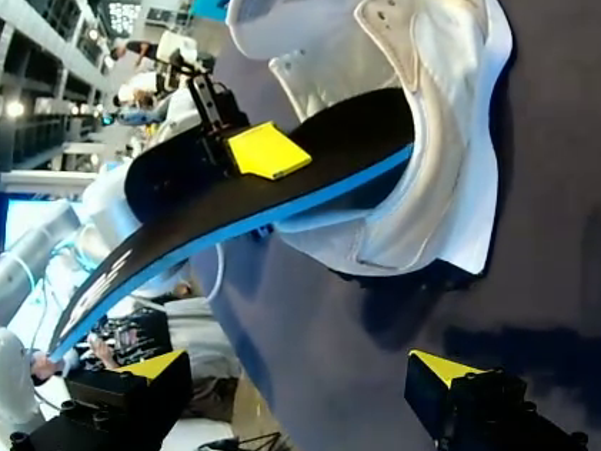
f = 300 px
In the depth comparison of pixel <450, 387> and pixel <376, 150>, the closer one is pixel <450, 387>.
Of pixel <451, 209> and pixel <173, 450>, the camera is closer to pixel <451, 209>.
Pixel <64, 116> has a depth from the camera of 182.5 inches.
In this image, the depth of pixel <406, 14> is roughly 4.3 inches.
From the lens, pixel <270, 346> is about 15.2 inches away.
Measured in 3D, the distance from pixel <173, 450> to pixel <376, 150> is 119.9 inches.
